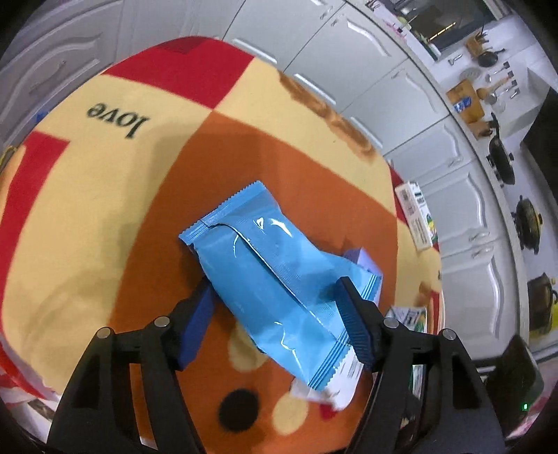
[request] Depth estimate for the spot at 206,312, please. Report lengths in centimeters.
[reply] 9.4 centimeters.
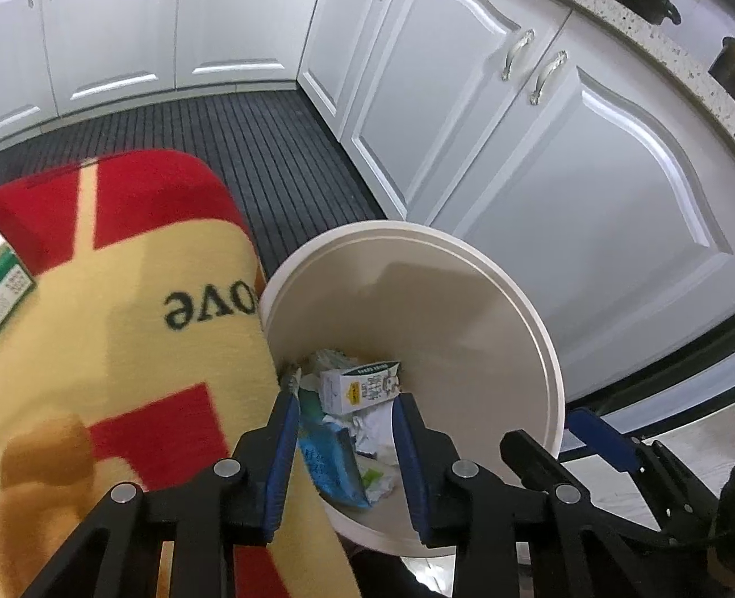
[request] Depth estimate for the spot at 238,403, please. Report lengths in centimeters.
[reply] 12.6 centimeters.
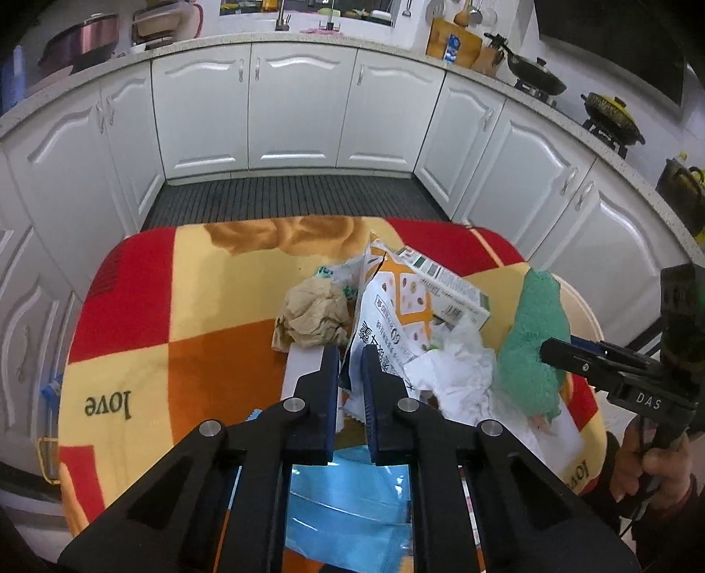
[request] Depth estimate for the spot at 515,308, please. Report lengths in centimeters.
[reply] 28.6 centimeters.
